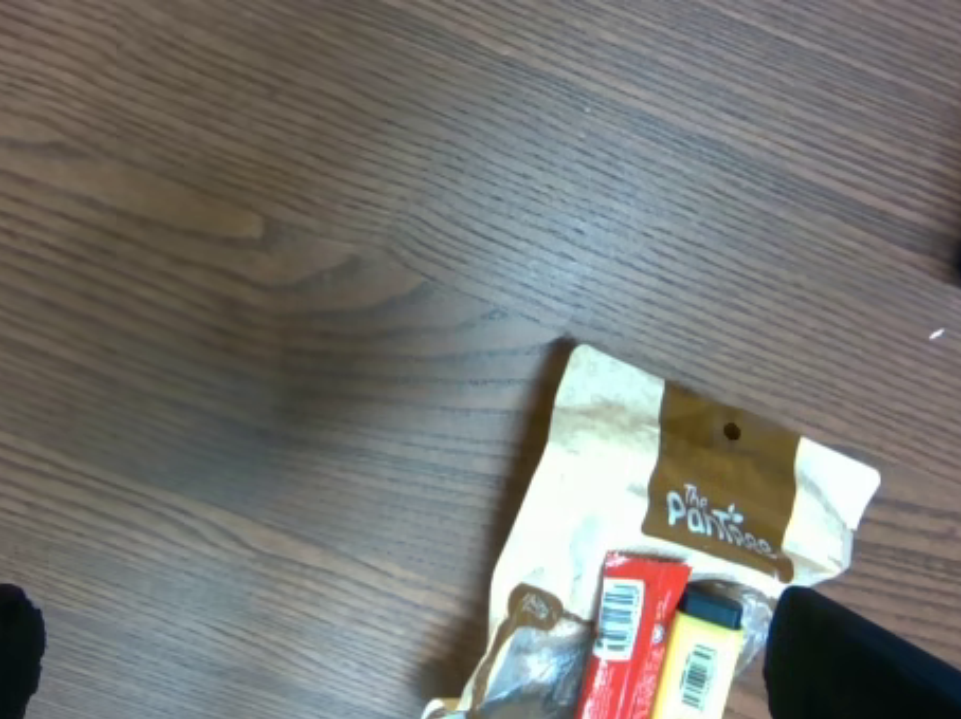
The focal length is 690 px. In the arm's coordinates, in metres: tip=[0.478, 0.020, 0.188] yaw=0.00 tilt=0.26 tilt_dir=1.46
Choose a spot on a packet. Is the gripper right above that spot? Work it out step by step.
Packet: at (676, 478)
Spot straight below the gripper: (374, 372)
Gap right in the image ~ 0.116 m
Gap up in the image ~ -0.035 m
Image right, in the arm's axes = (cos(yaw), sin(yaw)) = (cos(0.00), sin(0.00)) = (1.000, 0.000)
Image up, in the arm's axes = (-sin(yaw), cos(yaw)) = (0.000, 1.000)
Move = gap right * image right + gap up * image up = 0.116 * (1.000, 0.000) + (-0.035) * (0.000, 1.000) = (0.116, -0.035) m
New position = tip + move = (0.478, 0.020) + (0.116, -0.035) = (0.594, -0.015) m
Distance to move = sqrt(0.116**2 + (-0.035)**2) = 0.121 m
Lined up (within 0.02 m)? 0.121 >= 0.02, so no
